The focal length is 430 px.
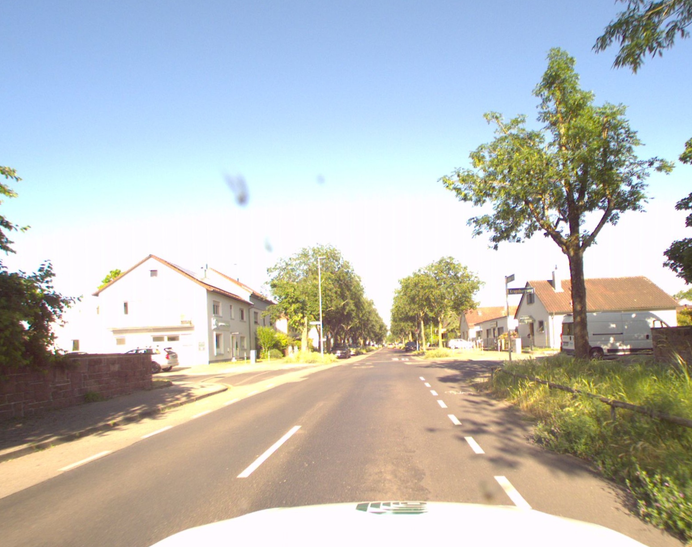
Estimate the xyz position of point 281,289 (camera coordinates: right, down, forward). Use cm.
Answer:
(-533, 149, 3777)

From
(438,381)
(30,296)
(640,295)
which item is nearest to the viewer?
(30,296)

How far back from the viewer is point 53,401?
11.4 metres

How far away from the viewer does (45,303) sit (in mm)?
10755

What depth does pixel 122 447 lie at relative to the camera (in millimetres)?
7168

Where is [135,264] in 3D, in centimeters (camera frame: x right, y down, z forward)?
(-1662, -48, 3684)

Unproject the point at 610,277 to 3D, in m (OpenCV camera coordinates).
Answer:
(23.36, 0.30, 36.63)

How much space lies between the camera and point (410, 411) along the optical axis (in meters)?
8.75

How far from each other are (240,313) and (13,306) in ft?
121

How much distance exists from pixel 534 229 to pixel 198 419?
944 cm

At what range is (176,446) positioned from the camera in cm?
677

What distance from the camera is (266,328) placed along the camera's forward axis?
48706 mm

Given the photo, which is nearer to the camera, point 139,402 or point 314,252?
point 139,402

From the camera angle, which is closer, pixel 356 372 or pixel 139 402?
pixel 139 402

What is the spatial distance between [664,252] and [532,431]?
28.8ft

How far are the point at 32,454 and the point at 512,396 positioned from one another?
930 cm

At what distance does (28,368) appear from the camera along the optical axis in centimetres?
1088

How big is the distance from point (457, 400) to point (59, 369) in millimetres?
10262

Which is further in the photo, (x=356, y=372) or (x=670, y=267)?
(x=356, y=372)

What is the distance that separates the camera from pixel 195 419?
377 inches

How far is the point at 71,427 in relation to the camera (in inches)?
356

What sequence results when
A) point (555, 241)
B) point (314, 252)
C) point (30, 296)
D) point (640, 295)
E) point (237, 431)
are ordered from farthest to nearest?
point (314, 252) → point (640, 295) → point (555, 241) → point (30, 296) → point (237, 431)

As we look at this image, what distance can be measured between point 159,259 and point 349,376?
25266 millimetres
